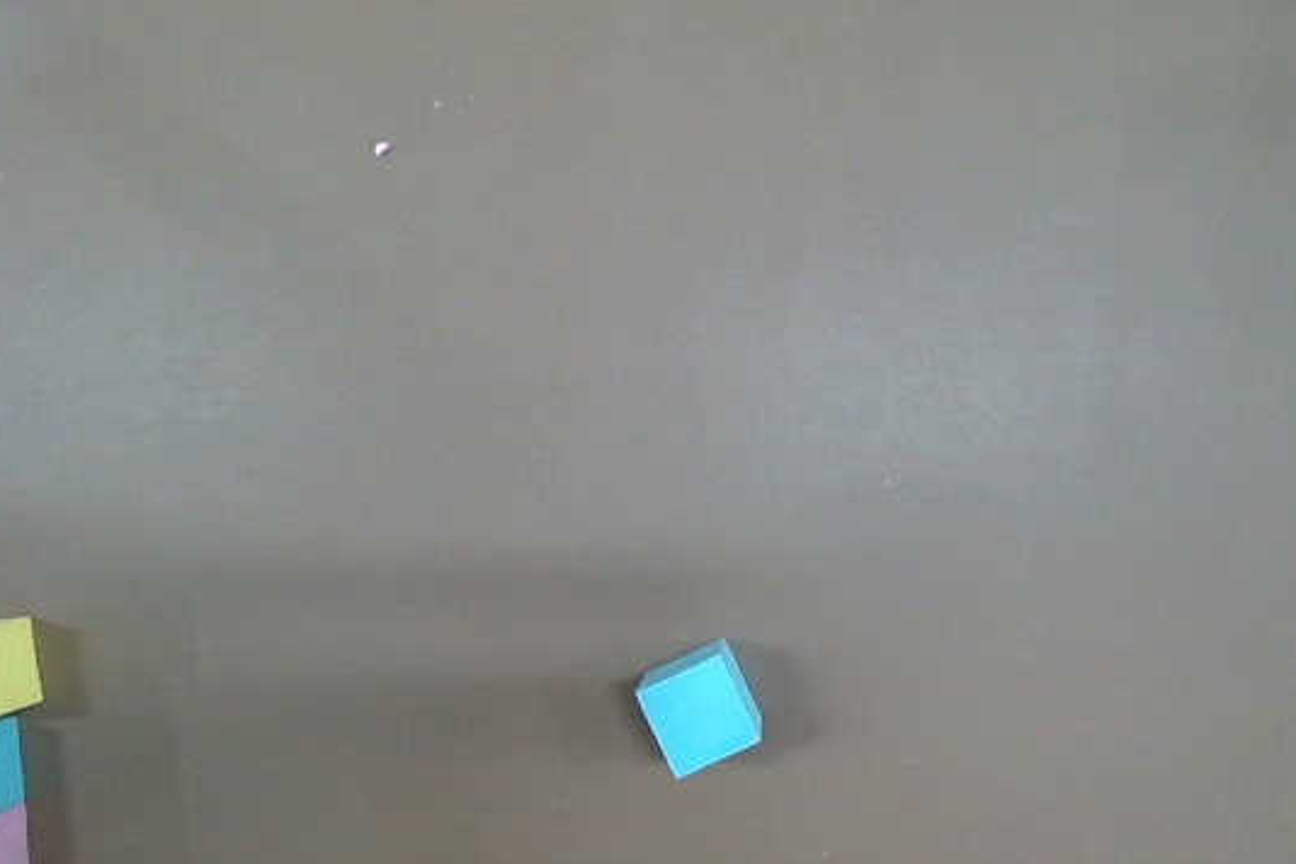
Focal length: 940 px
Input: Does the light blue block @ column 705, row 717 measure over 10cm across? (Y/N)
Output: N
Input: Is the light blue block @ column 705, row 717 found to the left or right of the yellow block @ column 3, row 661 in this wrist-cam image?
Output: right
